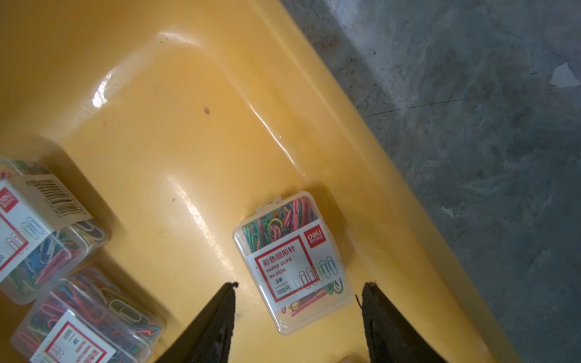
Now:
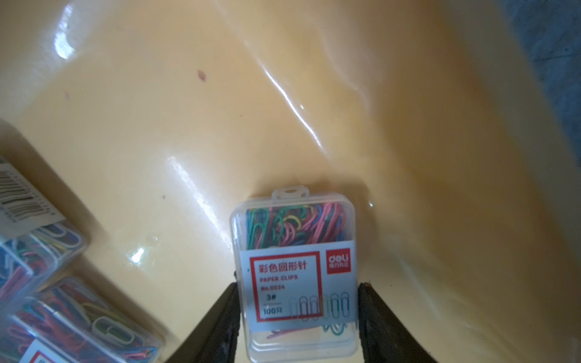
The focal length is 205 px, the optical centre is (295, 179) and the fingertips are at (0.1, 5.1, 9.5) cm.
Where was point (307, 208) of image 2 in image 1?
[282, 208]
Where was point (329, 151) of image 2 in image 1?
[299, 165]
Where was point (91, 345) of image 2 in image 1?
[109, 320]
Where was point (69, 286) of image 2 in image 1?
[90, 274]
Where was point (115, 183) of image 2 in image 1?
[135, 189]
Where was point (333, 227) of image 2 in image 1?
[304, 215]
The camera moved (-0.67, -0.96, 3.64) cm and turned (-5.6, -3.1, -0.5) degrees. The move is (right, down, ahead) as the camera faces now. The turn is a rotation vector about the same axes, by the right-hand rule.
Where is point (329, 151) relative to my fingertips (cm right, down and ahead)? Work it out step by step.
Match in image 1: (299, 165)
Lens distortion: small
Without the rotation = (299, 165) rotated by (5.6, 3.1, 0.5) degrees = (310, 145)
Parallax in x = 310 - 329 = -19 px
Pixels from centre = 310 - 295 = 15 px
Depth = (focal length * move right - pixels from centre * move ahead) / parallax = (205 * (-0.67) - 15 * 3.64) / (-19) = (-137.35 - 54.6) / (-19) = -191.95 / (-19) = 10.1 cm
Right of the camera = (x - centre x) * depth / focal length = (329 - 295) * 10.1 / 205 = 1.7 cm
Down from the camera = (y - centre y) * depth / focal length = (151 - 179) * 10.1 / 205 = -1.4 cm
Offset = (right, down, depth) - fingertips = (1.7, -1.4, 10.1) - (0.1, 5.1, 9.5) = (1.6, -6.5, 0.6) cm
Would the fingertips close on that exact spot? no
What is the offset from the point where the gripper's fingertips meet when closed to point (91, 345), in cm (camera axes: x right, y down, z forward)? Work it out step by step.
Match in image 1: (109, 320)
Lens distortion: small
Without the rotation = (109, 320) rotated by (5.6, 3.1, 0.5) degrees = (137, 286)
Parallax in y = 286 - 345 = -59 px
Pixels from centre = 286 - 179 = 107 px
Depth = (focal length * move down - pixels from centre * move ahead) / parallax = (205 * (-0.96) - 107 * 3.64) / (-59) = (-196.8 - 389.48) / (-59) = -586.28 / (-59) = 9.9 cm
Right of the camera ≈ -9.9 cm
Down from the camera ≈ 7.5 cm
Offset = (right, down, depth) - fingertips = (-9.9, 7.5, 9.9) - (0.1, 5.1, 9.5) = (-10.0, 2.4, 0.4) cm
Would the fingertips close on that exact spot? no
